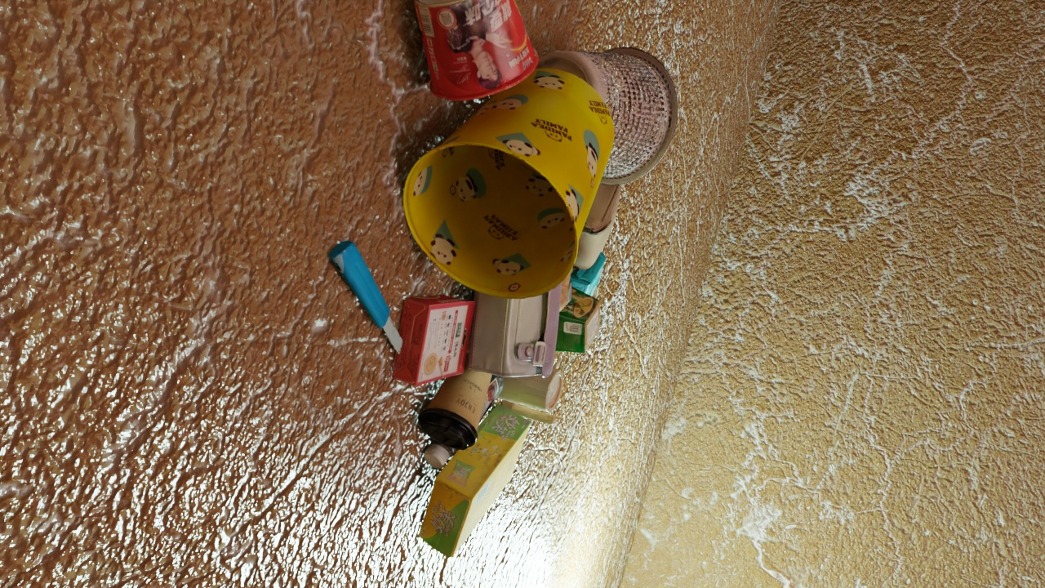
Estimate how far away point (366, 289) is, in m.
0.906
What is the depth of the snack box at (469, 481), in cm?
123.2
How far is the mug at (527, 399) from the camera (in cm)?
136.1
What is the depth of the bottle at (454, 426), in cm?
120.6
